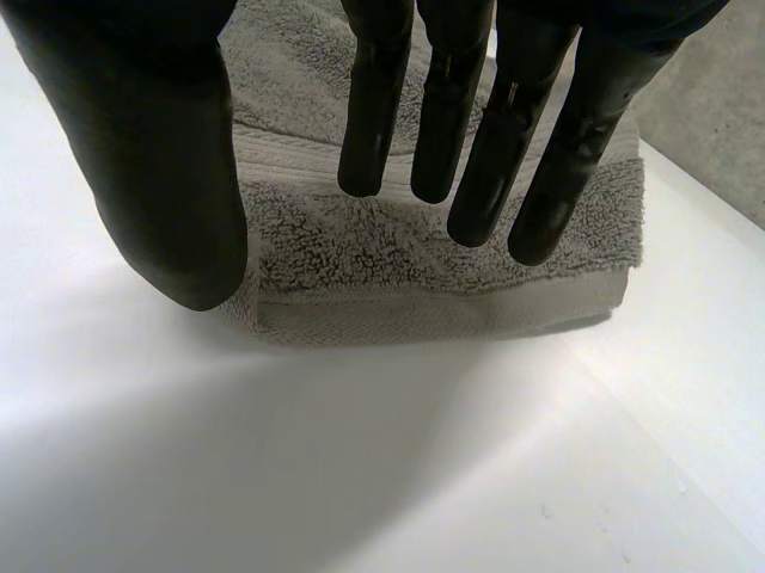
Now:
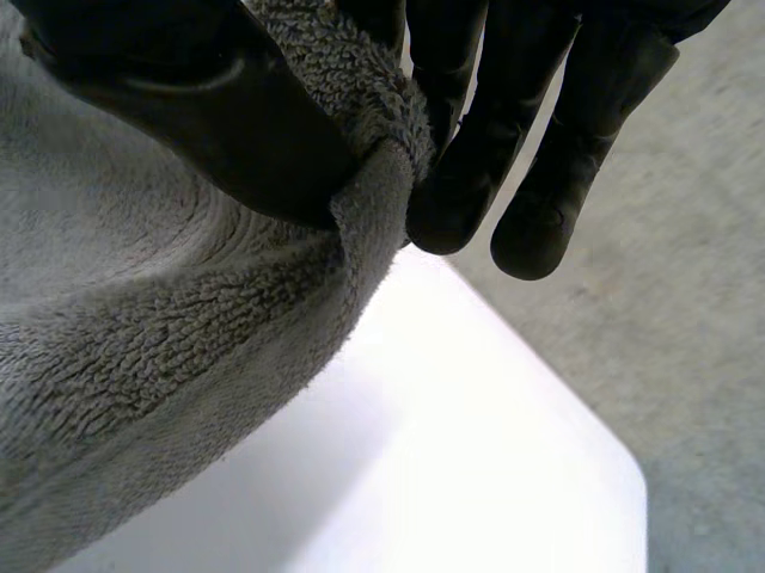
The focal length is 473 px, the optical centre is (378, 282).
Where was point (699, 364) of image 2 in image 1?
out of view
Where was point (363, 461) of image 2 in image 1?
out of view
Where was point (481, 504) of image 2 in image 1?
out of view
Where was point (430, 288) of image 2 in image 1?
out of view
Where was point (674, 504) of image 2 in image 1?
out of view
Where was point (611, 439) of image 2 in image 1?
out of view
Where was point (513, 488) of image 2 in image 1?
out of view
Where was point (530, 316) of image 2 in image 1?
out of view
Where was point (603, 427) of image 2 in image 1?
out of view
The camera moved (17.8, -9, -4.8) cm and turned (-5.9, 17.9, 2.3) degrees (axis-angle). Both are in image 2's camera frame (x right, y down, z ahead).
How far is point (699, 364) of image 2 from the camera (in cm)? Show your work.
In image 1: out of view, so can't triangulate
Depth by eye ≈ 57.8 cm
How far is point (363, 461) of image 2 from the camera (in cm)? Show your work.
In image 1: out of view, so can't triangulate
Depth by eye ≈ 36.6 cm
